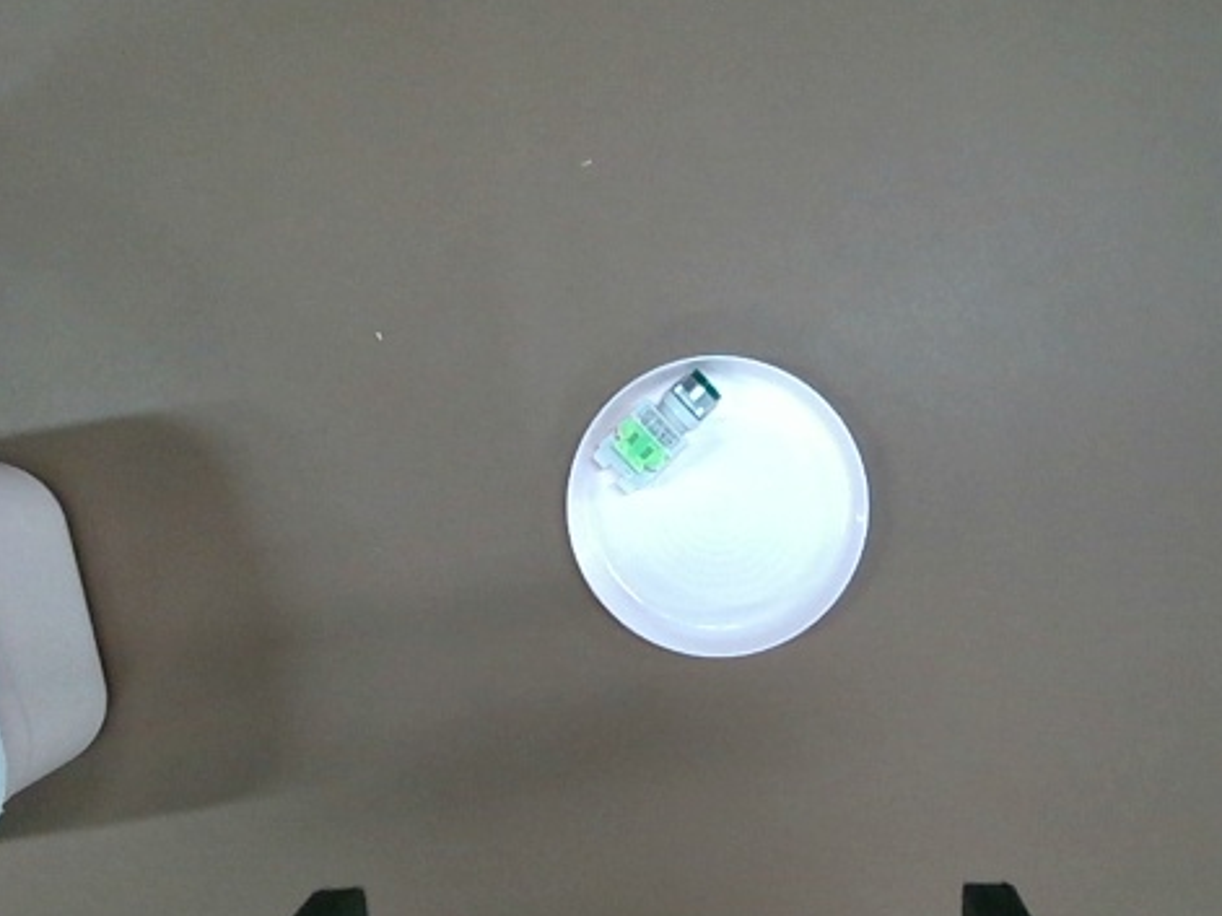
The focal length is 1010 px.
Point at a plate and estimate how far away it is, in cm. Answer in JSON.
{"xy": [722, 559], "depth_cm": 63.1}
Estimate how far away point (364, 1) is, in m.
0.605
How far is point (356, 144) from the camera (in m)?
0.614
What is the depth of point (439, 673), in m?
0.646
